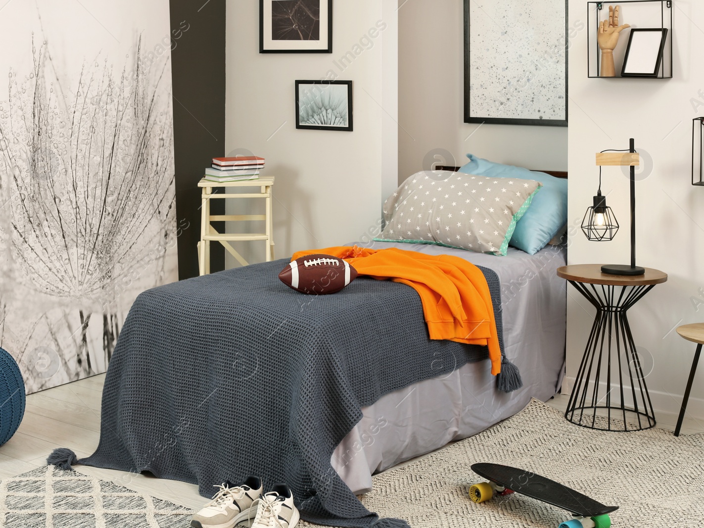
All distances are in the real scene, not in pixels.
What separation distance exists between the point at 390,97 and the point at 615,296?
1573 mm

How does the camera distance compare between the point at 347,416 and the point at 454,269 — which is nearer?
the point at 347,416

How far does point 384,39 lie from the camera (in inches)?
169

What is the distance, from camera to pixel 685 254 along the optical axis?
3413 millimetres

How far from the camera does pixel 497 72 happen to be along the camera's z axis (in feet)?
14.3

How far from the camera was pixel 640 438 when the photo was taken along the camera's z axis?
128 inches

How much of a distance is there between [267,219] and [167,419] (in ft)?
5.61

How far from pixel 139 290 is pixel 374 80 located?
1.67m

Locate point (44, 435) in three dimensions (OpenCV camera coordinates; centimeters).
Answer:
(-126, 70, 332)

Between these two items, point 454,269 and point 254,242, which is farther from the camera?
point 254,242

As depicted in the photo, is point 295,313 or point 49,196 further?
point 49,196

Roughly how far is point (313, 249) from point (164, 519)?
216cm

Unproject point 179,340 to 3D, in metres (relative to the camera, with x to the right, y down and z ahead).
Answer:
(-0.60, 0.27, 2.84)

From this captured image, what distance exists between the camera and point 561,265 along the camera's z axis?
376 cm

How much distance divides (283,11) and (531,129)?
1.51 metres

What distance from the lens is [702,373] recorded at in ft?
11.3

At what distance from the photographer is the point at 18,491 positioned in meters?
2.78

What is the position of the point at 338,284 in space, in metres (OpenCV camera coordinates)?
(-0.05, 0.07, 2.91)

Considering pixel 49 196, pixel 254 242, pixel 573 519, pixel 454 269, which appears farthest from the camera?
pixel 254 242

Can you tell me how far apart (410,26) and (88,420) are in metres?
2.75

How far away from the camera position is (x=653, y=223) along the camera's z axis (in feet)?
11.4

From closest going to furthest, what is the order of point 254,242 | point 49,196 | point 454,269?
point 454,269, point 49,196, point 254,242

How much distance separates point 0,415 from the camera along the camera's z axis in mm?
3054
